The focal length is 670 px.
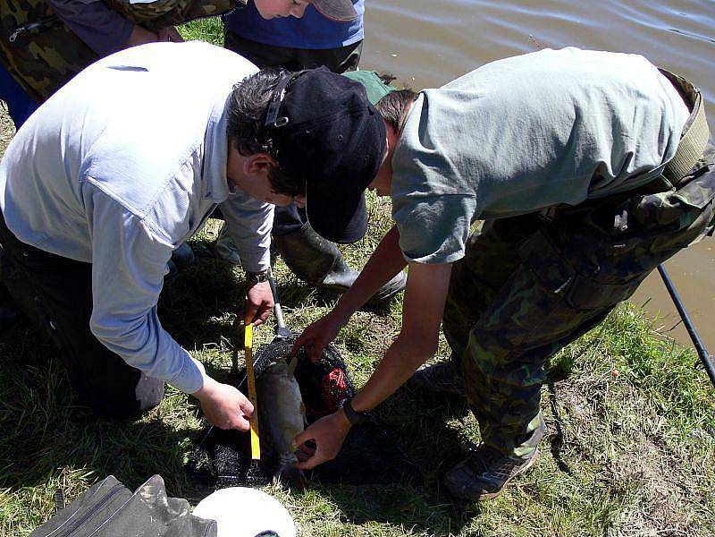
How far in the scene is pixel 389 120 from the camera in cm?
220

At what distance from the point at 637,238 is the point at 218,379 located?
1.94 metres

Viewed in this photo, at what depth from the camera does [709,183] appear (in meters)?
2.32

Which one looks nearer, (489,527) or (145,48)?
(145,48)

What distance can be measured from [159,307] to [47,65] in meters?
1.24

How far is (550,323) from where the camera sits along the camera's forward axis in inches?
99.9

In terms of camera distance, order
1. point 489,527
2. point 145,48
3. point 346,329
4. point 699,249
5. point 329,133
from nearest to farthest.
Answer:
point 329,133 → point 145,48 → point 489,527 → point 346,329 → point 699,249

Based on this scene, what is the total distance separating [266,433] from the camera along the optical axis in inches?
112

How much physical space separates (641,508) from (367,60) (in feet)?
16.7

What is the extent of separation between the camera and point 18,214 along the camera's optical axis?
8.08 ft

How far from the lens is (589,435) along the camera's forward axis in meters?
3.25

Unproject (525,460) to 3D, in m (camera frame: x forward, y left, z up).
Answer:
(2.93, -0.73, -0.83)

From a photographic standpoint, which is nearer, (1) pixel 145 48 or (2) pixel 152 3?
(1) pixel 145 48

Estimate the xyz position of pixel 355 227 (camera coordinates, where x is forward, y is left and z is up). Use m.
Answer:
(2.07, 0.01, 0.13)

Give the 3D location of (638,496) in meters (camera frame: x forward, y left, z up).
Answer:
(3.02, -1.26, -1.02)

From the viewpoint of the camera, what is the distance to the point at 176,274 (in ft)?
11.8

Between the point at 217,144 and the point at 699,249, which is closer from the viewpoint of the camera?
the point at 217,144

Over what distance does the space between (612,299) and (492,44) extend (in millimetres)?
5198

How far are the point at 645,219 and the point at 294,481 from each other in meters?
1.69

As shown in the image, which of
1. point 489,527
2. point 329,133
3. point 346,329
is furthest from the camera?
point 346,329

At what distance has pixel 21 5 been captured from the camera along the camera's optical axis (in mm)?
2883

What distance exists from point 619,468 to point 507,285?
3.82 ft

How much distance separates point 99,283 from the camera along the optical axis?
2119 mm
